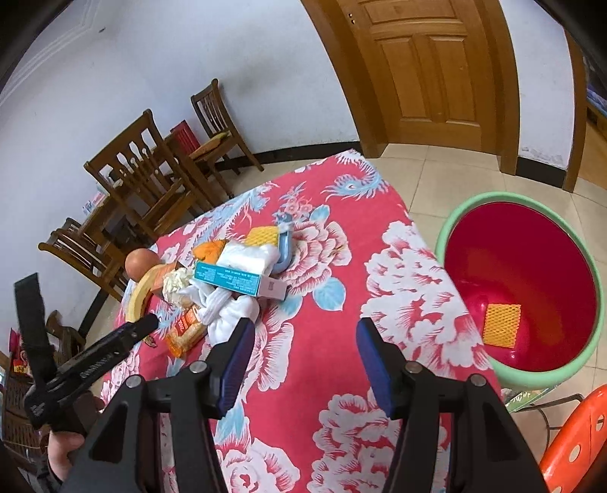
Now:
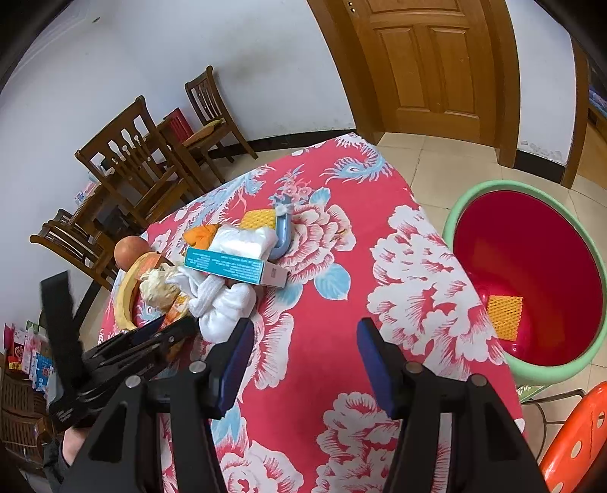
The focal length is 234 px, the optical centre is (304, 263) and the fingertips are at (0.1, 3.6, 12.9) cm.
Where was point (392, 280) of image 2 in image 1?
[384, 292]
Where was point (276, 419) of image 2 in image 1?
[277, 418]
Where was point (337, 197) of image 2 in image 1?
[336, 213]
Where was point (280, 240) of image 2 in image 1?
[282, 255]
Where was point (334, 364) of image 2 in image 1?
[330, 368]
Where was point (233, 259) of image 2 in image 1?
[235, 273]
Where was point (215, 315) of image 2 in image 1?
[222, 323]
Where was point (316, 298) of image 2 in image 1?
[314, 309]
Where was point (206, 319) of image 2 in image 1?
[214, 327]
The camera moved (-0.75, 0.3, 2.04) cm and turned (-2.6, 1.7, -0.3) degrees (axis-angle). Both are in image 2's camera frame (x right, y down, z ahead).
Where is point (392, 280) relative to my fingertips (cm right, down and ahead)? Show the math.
In image 1: (384, 292)
Lens distortion: too large to triangulate
Estimated depth ~ 18.6 cm
Right of the camera ~ 7.4 cm
Down from the camera ~ 1.4 cm
Offset = (right, down, depth) - fingertips = (7.4, 1.4, 18.6) - (0.1, 3.6, 12.9) = (7.3, -2.2, 5.7) cm
If I closed now, would that point be between the fingertips? no
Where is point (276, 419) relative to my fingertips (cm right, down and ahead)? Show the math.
In image 1: (277, 418)
Lens distortion: noticeable, but triangulation still works here
Corrected for the turn = (277, 418) rotated by (2.6, -1.7, 0.3) degrees = (270, 404)
Disparity in y = 404 - 419 = -15 px
Pixels from centre = 404 - 263 = 141 px
Depth = (focal length * move down - pixels from centre * move ahead) / disparity = (234 * 0.3 - 141 * 2.04) / (-15) = (70.2 - 287.64) / (-15) = -217.44 / (-15) = 14.5 cm
Right of the camera ~ -2.0 cm
Down from the camera ~ 11.5 cm
Offset = (right, down, depth) - fingertips = (-2.0, 11.5, 14.5) - (0.1, 3.6, 12.9) = (-2.1, 7.9, 1.6) cm
If I closed now, would that point be between the fingertips? no
